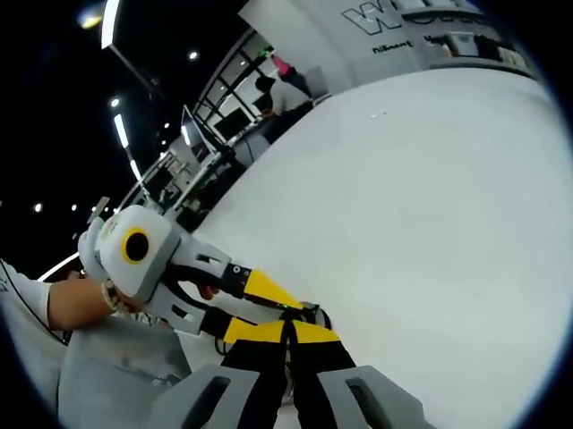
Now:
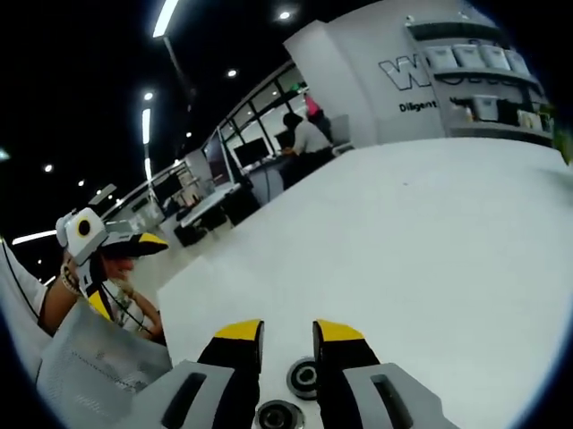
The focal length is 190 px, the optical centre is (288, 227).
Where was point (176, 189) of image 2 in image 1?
[168, 180]
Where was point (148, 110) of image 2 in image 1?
[118, 115]
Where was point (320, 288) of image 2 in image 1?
[308, 229]
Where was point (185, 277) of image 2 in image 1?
hidden
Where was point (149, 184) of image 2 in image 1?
[140, 184]
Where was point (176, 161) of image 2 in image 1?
[162, 154]
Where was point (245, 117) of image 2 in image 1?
[219, 93]
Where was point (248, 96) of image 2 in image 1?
[216, 73]
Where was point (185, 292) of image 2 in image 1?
hidden
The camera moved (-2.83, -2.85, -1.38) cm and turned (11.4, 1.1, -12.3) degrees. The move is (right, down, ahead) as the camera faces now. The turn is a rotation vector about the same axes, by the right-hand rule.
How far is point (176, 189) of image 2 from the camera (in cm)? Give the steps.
In image 1: (168, 180)
Lens distortion: too large to triangulate
Estimated depth ≈ 312.0 cm
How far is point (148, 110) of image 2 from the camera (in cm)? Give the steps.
In image 1: (118, 115)
Lens distortion: too large to triangulate
Estimated depth ≈ 176.1 cm
